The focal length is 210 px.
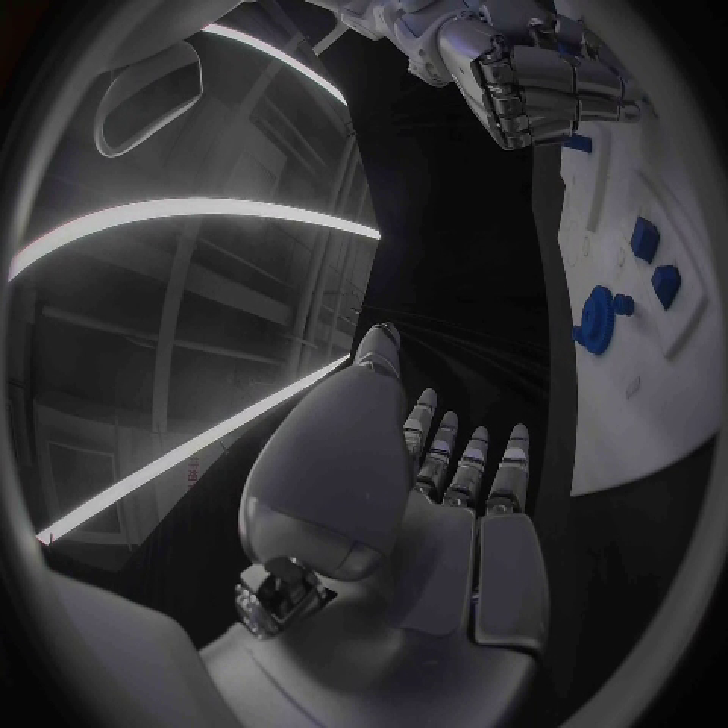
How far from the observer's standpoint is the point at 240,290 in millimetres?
1863

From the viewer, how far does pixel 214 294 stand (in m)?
1.66

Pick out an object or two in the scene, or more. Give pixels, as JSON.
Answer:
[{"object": "board", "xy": [643, 290]}]
